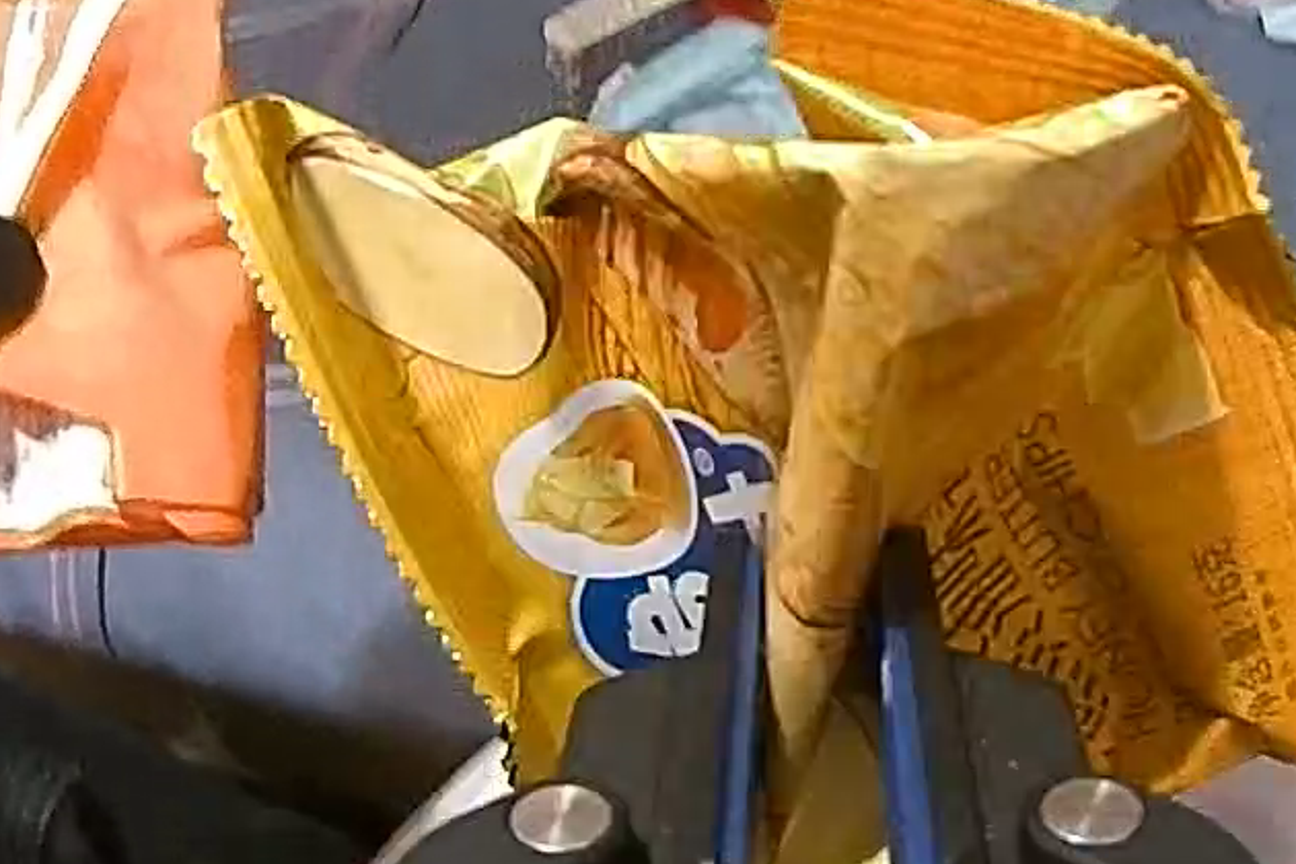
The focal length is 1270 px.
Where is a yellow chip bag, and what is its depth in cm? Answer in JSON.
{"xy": [1011, 313], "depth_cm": 11.2}
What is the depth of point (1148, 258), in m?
0.127
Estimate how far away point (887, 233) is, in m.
0.098
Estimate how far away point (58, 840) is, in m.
0.261
